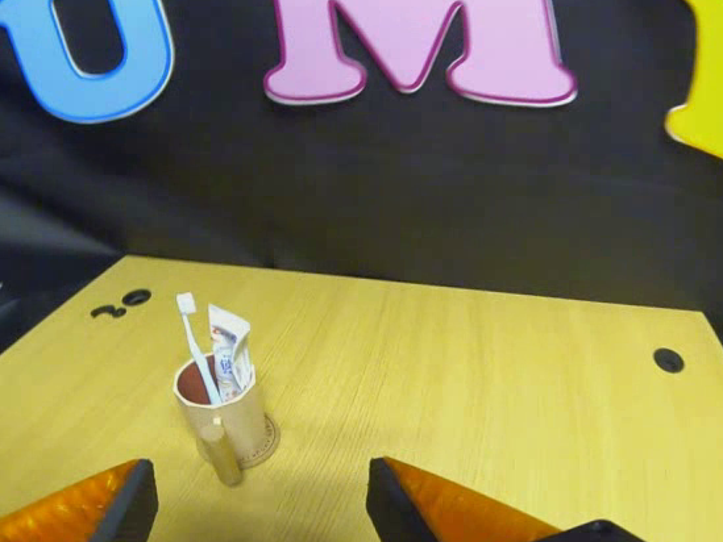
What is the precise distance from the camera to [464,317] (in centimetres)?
59.5

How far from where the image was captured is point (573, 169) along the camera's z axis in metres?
0.480

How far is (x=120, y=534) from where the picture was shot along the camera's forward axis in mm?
81

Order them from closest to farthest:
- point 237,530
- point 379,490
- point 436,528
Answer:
point 436,528, point 379,490, point 237,530

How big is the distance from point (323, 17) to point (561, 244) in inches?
17.52

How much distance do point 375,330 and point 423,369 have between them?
0.323ft

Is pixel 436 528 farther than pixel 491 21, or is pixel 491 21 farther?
pixel 491 21

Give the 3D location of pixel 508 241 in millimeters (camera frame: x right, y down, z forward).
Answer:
(210, -47, 573)

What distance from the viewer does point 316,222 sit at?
60.7cm

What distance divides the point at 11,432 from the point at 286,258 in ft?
1.664

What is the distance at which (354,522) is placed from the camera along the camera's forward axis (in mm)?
318

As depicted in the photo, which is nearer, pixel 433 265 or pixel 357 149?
pixel 357 149

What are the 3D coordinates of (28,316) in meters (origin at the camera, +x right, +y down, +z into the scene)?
(-0.720, 0.113, 0.714)

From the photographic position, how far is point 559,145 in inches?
18.18

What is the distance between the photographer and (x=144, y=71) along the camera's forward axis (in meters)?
0.432

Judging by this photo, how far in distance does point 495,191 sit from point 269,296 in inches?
14.81

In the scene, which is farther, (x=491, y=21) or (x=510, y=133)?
(x=510, y=133)

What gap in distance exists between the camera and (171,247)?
696 mm

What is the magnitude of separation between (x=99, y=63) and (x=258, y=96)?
0.752ft

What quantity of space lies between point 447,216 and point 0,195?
818mm

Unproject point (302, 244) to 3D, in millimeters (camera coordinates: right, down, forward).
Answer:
(-89, -47, 641)

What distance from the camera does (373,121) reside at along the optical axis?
0.478m

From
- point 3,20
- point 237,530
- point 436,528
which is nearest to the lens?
point 436,528
